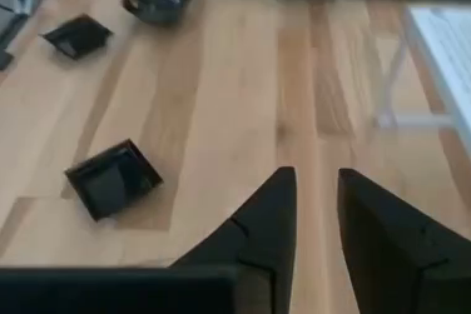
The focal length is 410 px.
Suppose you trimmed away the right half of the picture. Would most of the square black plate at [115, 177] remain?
Yes.

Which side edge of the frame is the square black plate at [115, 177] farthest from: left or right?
Right.

